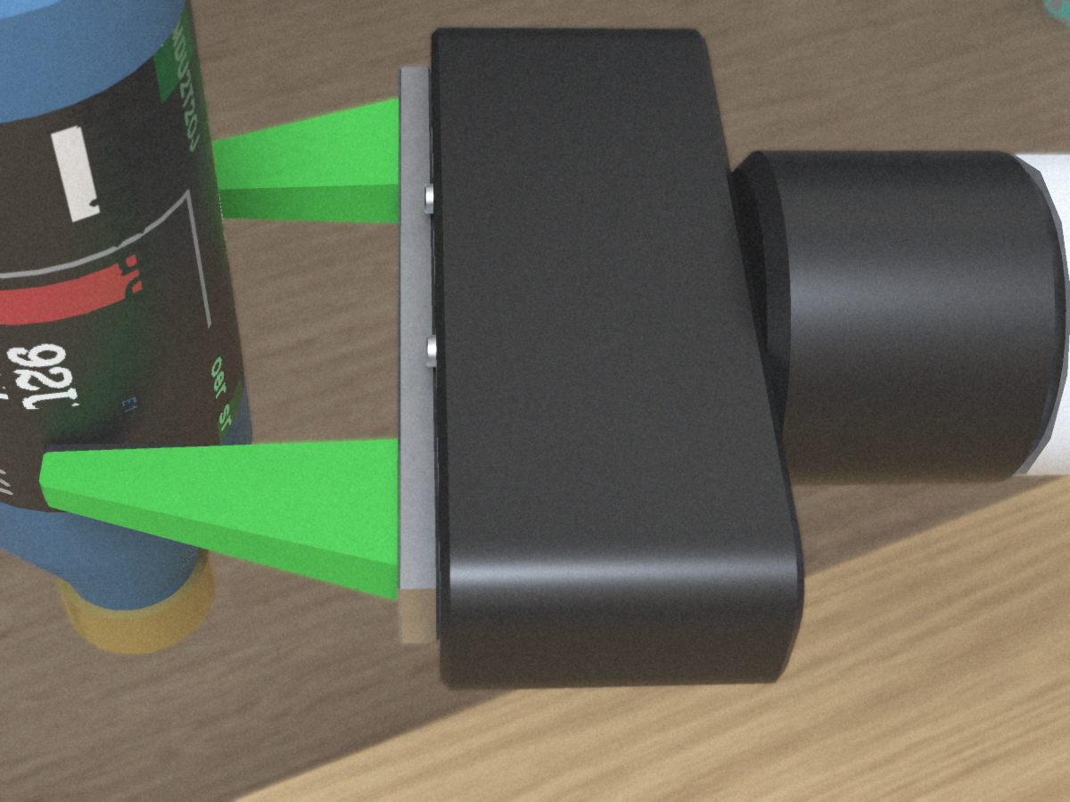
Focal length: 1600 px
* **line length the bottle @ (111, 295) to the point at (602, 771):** 396 millimetres
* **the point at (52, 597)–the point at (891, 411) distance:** 1365 millimetres
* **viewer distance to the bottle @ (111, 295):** 225 millimetres
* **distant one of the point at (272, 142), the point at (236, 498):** The point at (272, 142)
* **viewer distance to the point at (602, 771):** 582 millimetres
